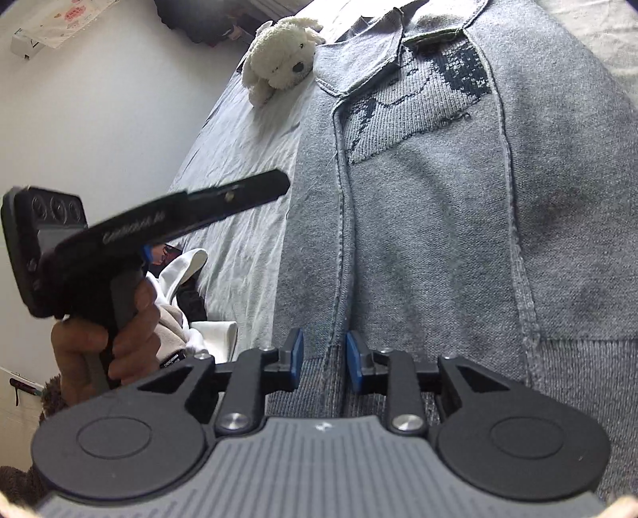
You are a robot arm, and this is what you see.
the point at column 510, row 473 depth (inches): 1.4
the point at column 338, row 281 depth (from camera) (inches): 7.3
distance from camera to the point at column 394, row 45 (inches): 10.3
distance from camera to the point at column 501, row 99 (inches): 5.4
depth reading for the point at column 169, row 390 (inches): 2.7
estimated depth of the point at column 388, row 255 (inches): 6.8
